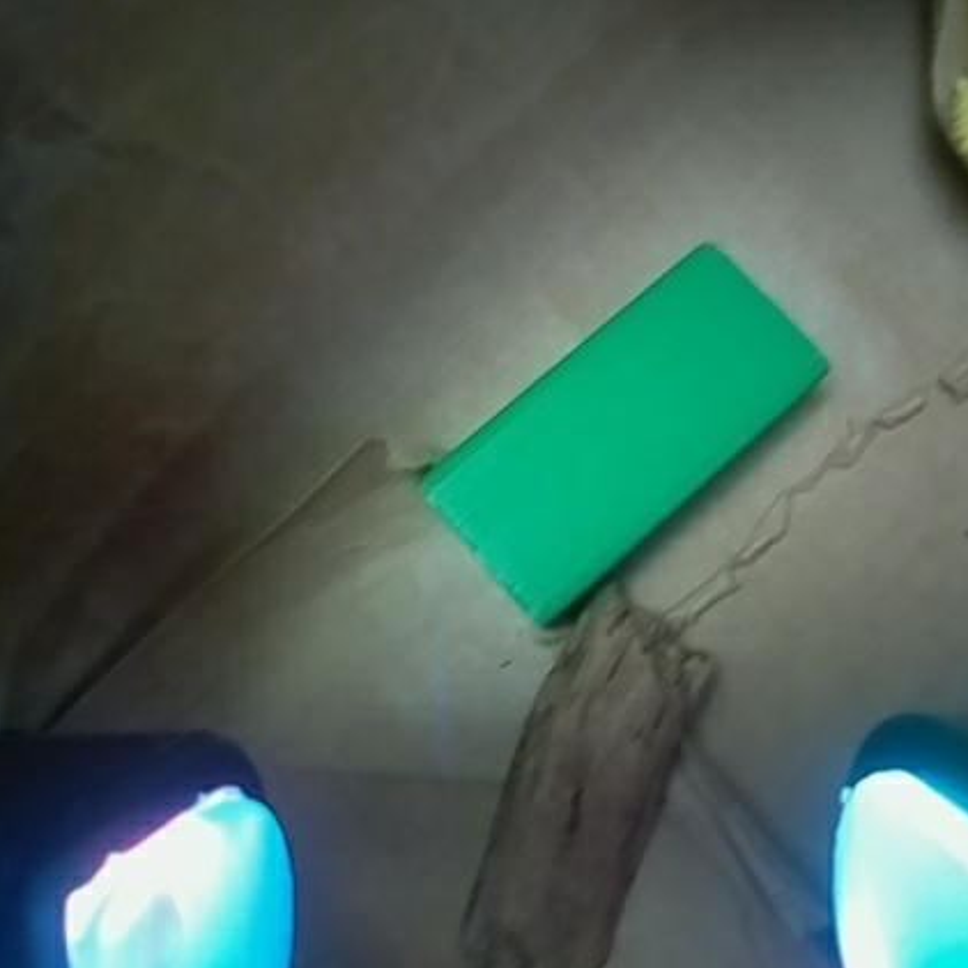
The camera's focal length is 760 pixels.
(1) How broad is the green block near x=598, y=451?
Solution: I'd put it at 2.8 cm.
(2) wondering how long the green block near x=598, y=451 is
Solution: 6.0 cm, roughly.
